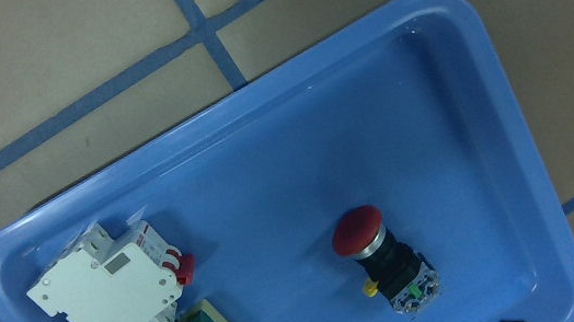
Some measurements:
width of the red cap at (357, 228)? 3.5 cm
